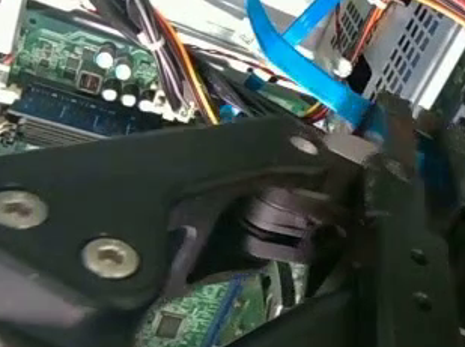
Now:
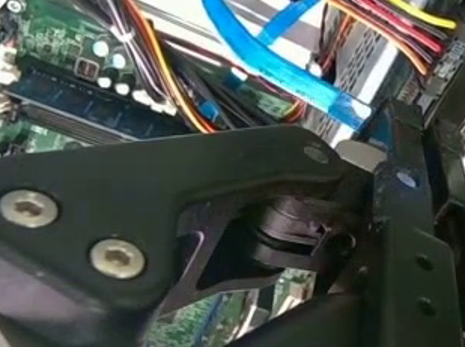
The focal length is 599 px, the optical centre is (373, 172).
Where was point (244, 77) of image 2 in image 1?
[267, 78]
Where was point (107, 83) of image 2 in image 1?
[113, 95]
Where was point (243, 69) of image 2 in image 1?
[268, 71]
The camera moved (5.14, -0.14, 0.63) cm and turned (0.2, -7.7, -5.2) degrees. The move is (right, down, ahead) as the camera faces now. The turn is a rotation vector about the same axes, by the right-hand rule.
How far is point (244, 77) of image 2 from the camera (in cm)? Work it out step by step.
Same point in image 1: (267, 78)
Lens distortion: small
Corrected for the turn = (267, 78) rotated by (-0.2, 7.7, 5.2) degrees = (357, 76)
Shift in x = 357 - 244 = 113 px
Pixels from centre = 357 - 373 = -16 px
Depth = (focal length × move right - pixels from centre × move ahead) / shift = (599 × 5.14 - (-16) × 0.63) / 113 = (3078.86 - (-10.08)) / 113 = 3088.94 / 113 = 27.3 cm
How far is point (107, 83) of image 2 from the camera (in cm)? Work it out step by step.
Same point in image 1: (113, 95)
Lens distortion: small
Corrected for the turn = (113, 95) rotated by (-0.2, 7.7, 5.2) degrees = (211, 82)
Shift in x = 211 - 107 = 104 px
Pixels from centre = 211 - 373 = -162 px
Depth = (focal length × move right - pixels from centre × move ahead) / shift = (599 × 5.14 - (-162) × 0.63) / 104 = (3078.86 - (-102.06)) / 104 = 3180.92 / 104 = 30.6 cm
